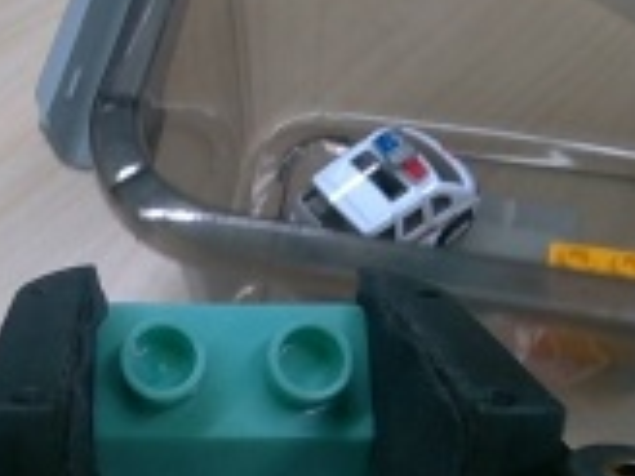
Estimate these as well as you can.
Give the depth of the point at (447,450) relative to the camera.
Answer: ~8.0 cm.
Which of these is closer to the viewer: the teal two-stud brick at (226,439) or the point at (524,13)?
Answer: The teal two-stud brick at (226,439).
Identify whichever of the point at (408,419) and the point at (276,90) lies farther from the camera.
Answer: The point at (276,90).
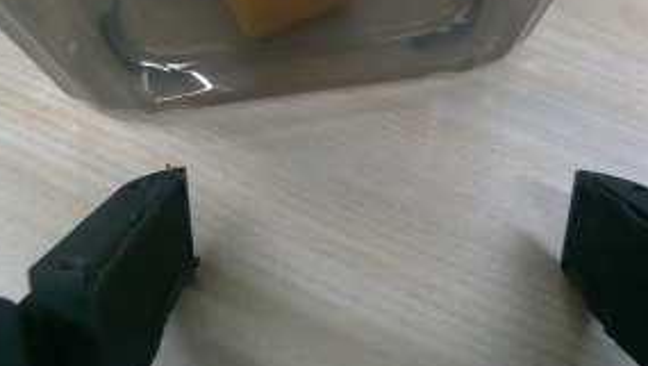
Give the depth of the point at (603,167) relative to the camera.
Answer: ~11.3 cm.
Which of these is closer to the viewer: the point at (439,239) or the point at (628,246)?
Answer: The point at (628,246).
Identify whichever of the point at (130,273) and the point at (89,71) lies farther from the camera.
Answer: The point at (89,71).
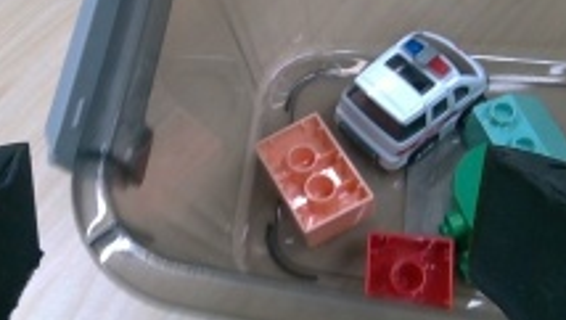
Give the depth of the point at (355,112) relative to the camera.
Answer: ~25.1 cm.
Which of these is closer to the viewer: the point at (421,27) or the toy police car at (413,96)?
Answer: The toy police car at (413,96).
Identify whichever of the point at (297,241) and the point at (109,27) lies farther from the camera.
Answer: The point at (297,241).
